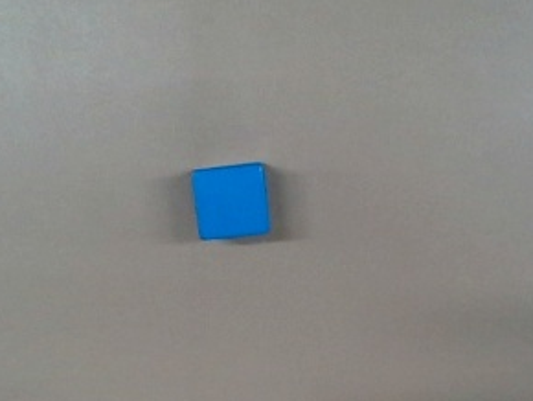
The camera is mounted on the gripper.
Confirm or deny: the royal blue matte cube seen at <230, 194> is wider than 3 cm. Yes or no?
yes

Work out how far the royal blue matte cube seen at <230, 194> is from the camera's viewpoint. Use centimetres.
49.2

